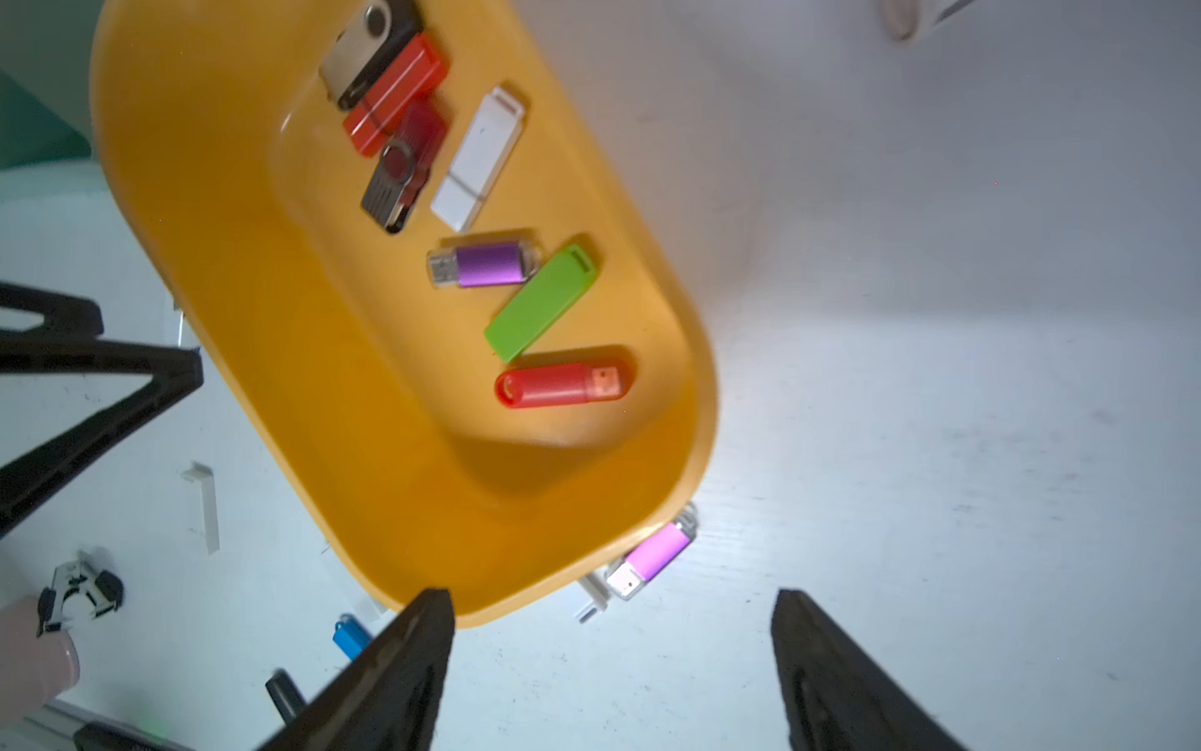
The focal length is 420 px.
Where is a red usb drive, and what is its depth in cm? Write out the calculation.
Pixel: (415, 74)
Opposite edges: (353, 142), (436, 50)
Span in the image = √((436 − 353)² + (142 − 50)²) = 124 px
Physical span ≈ 5.3 cm
Depth = focal length × physical span ÷ span in the image = 420 × 5.3 ÷ 124 = 18.0 cm
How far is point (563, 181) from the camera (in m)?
0.173
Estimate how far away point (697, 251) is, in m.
0.166
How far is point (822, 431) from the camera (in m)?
0.168
